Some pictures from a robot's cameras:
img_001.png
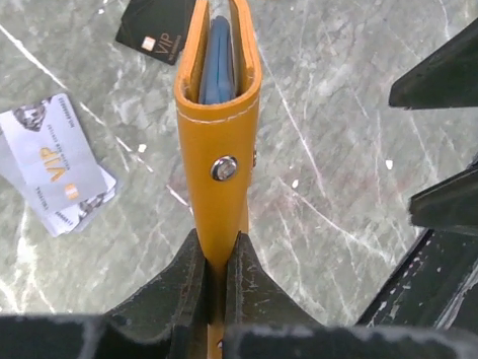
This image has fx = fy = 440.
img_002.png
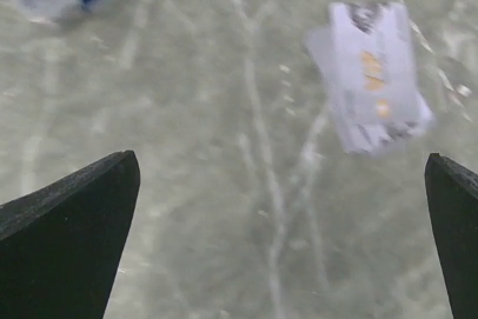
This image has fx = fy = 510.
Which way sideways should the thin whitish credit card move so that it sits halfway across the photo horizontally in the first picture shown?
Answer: right
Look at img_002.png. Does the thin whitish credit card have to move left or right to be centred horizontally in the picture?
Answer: left
